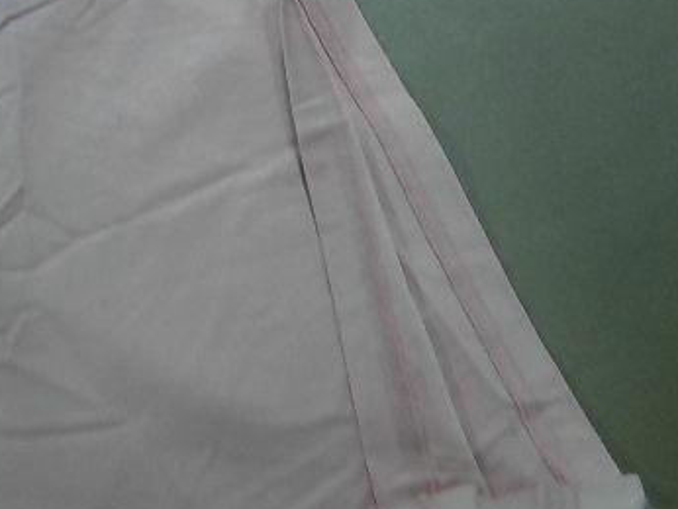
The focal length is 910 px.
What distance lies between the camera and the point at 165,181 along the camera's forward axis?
1.101 feet

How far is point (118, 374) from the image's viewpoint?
31.7cm

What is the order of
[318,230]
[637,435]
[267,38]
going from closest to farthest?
[637,435] < [318,230] < [267,38]

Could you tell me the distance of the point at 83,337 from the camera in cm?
32.1

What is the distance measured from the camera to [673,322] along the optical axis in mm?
316

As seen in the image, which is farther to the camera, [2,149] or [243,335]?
[2,149]

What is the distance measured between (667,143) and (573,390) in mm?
97

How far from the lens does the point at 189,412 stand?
0.31 meters

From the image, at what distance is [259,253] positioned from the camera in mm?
326

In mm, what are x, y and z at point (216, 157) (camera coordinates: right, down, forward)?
(-46, -36, 337)

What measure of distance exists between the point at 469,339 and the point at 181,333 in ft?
0.33

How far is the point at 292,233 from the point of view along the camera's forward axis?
327mm

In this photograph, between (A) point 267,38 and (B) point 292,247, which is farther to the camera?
(A) point 267,38

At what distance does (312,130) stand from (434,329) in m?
0.09

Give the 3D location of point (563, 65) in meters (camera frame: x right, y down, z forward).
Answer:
(0.085, -0.072, 0.344)

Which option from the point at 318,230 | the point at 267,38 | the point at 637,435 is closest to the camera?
the point at 637,435

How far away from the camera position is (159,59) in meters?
0.35

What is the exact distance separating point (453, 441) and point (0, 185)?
0.625ft

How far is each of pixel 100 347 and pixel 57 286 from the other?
1.12 inches

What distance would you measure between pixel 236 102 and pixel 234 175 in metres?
0.03

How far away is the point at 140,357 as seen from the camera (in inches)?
12.55

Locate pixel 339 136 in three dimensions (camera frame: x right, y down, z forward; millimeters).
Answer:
(0, -44, 335)
